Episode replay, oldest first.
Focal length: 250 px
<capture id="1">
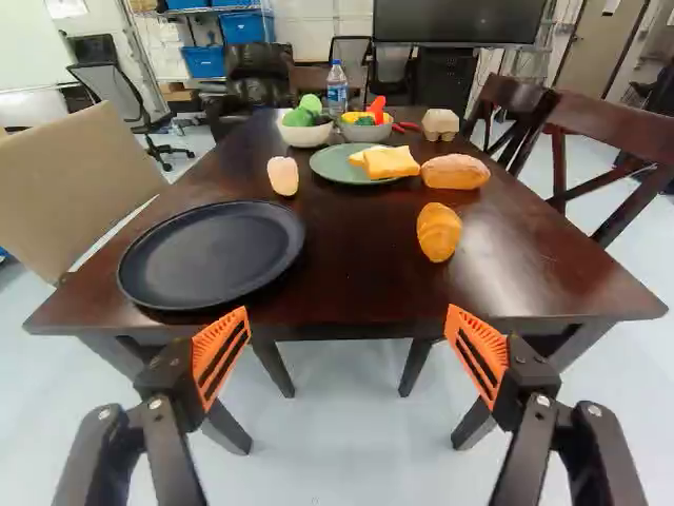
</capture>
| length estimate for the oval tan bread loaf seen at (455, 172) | 13.5 centimeters |
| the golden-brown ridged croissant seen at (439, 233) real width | 6.1 centimeters |
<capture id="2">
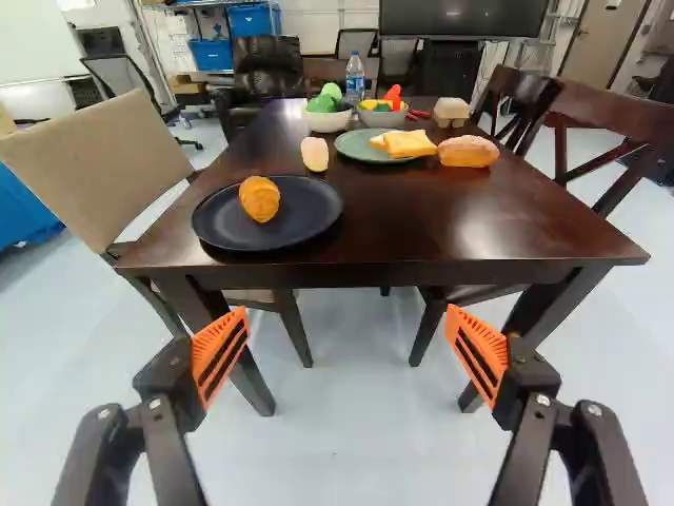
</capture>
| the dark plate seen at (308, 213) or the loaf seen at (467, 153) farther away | the loaf |
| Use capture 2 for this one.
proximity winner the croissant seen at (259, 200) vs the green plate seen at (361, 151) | the croissant |
